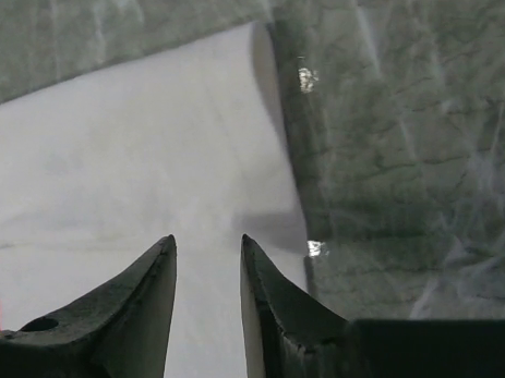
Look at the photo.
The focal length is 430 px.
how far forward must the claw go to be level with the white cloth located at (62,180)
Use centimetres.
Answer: ~6.3 centimetres
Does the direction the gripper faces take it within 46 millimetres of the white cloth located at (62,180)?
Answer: no
